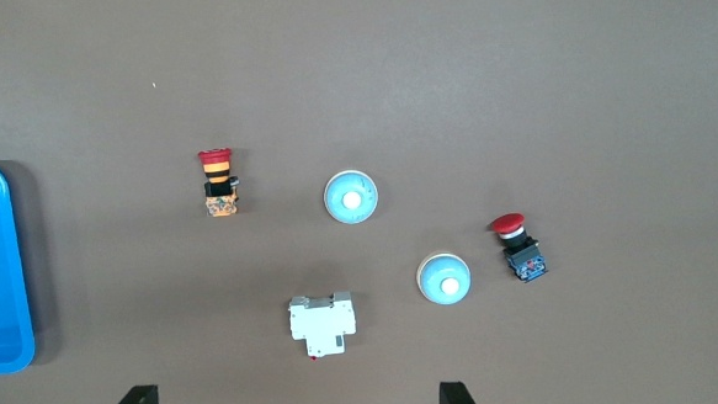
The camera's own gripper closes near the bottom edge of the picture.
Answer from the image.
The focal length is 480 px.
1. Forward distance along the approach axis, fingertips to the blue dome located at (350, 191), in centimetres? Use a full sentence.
Ignoring sideways offset, the blue dome located at (350, 191) is ahead of the fingertips along the approach axis by 38.9 centimetres.
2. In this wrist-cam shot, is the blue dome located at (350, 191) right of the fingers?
yes
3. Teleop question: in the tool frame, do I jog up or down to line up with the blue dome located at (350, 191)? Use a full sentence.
In gripper coordinates, pointing straight at the blue dome located at (350, 191) requires the gripper to move up.
